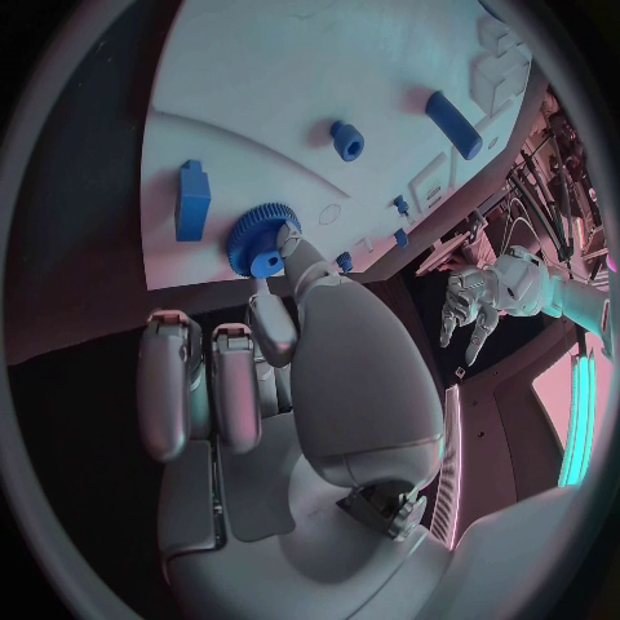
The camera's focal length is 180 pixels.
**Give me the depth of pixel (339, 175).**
About 0.101 m

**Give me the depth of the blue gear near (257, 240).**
About 0.114 m

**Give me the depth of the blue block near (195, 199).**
About 0.055 m

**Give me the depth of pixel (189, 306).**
About 0.167 m

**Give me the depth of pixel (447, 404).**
About 1.854 m

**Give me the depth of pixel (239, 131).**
About 0.052 m

